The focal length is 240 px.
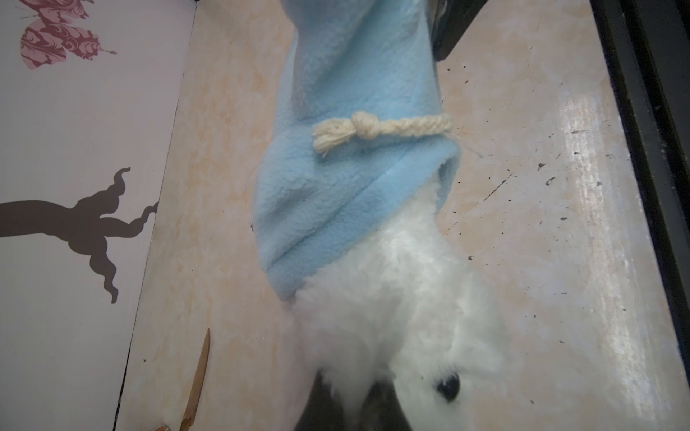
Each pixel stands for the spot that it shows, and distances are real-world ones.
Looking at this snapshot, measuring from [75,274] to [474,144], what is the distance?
669 millimetres

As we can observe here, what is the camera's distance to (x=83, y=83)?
1.546 feet

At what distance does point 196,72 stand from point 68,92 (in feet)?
0.73

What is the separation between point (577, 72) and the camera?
214mm

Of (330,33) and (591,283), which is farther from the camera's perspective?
(591,283)

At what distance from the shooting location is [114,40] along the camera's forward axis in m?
0.52

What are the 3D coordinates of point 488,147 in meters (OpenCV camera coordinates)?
(0.136, -0.052, 0.235)

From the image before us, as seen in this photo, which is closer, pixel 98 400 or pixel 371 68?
pixel 371 68

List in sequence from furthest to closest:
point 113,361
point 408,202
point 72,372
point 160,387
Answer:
point 113,361
point 72,372
point 160,387
point 408,202

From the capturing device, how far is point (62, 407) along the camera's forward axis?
0.40m

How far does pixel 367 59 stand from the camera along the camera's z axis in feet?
0.27

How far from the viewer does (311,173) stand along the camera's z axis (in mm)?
84

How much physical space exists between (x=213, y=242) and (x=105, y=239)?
0.853ft

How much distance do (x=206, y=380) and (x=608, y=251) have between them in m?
0.48

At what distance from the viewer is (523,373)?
191mm

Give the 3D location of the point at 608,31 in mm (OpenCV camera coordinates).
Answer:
(227, -142, 210)

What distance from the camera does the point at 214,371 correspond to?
34.1 cm

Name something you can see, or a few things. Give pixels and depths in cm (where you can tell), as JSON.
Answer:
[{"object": "dark eye", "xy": [447, 388]}, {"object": "cream drawstring", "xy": [381, 128], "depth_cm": 8.2}]
